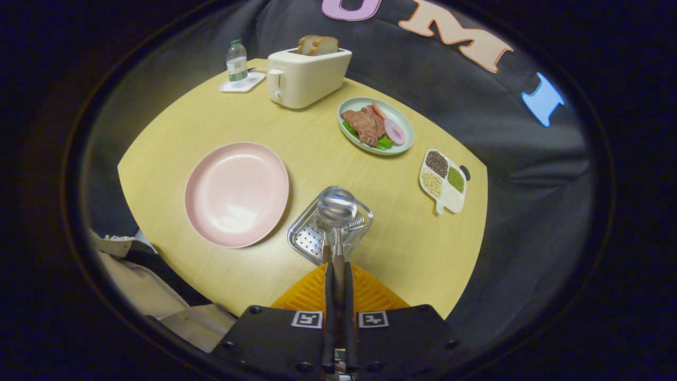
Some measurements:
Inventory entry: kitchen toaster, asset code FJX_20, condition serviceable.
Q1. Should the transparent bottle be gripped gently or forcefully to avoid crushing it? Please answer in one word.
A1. Gently

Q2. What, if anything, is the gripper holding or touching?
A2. The gripper appears to be holding a metal utensil with a rounded, shiny head.

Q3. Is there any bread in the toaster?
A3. Yes, there is.

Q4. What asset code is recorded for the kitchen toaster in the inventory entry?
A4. FJX_20

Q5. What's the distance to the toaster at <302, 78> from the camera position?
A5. approximately 26.8 cm

